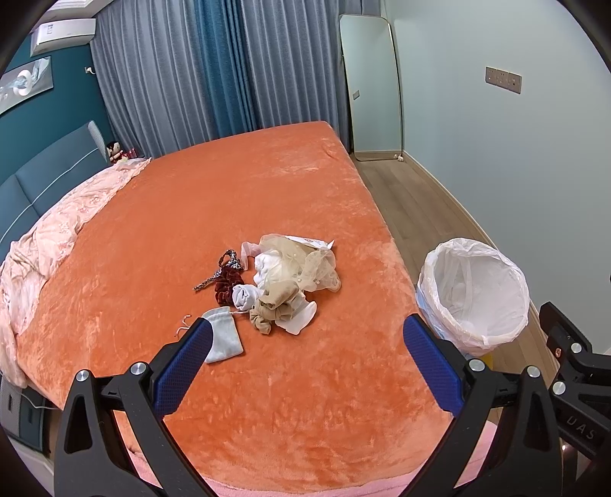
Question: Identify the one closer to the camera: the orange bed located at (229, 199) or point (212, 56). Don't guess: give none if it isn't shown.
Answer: The orange bed located at (229, 199).

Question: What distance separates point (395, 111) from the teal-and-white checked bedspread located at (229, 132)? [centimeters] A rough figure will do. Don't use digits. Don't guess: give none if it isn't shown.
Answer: none

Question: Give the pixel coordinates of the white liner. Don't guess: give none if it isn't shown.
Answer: (473, 291)

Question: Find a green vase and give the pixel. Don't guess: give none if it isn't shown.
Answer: none

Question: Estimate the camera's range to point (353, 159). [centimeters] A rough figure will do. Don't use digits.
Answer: Two hundred seven centimetres.

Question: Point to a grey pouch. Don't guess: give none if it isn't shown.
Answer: (225, 337)

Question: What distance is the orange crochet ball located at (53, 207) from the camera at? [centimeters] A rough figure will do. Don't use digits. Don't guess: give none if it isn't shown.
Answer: none

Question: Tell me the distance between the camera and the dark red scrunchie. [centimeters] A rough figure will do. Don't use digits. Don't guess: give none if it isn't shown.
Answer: Forty-six centimetres.

